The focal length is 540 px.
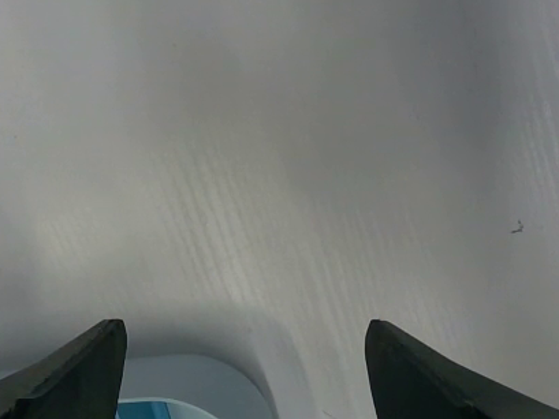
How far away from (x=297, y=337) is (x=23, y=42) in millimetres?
168

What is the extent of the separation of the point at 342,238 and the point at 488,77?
77 mm

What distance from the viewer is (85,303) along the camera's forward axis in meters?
0.25

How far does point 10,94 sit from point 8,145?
2.2 centimetres

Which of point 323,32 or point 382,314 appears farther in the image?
point 382,314

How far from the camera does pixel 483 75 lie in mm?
191

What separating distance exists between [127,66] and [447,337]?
6.64 inches

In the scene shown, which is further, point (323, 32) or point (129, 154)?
point (129, 154)

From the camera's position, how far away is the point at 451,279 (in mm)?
212

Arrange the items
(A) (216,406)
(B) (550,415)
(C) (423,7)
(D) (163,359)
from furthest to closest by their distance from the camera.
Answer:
(D) (163,359) > (A) (216,406) > (C) (423,7) > (B) (550,415)

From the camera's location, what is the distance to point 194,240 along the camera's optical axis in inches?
9.00

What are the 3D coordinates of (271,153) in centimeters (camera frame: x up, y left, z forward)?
(2.1, 0.4, 21.2)

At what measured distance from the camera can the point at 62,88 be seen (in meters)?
0.22

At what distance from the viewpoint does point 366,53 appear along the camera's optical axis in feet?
0.64

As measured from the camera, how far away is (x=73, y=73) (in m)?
0.22

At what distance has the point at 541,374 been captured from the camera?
21.5cm

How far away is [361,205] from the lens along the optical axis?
211 millimetres

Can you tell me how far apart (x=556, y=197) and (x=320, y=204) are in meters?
0.09

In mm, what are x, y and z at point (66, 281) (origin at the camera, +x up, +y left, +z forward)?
(-34, 102, 248)

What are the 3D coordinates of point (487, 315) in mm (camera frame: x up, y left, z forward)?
(-42, -82, 213)

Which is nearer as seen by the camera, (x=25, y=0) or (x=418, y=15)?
(x=418, y=15)

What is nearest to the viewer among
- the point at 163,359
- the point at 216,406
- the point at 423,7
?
the point at 423,7

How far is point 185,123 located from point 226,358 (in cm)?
10.7
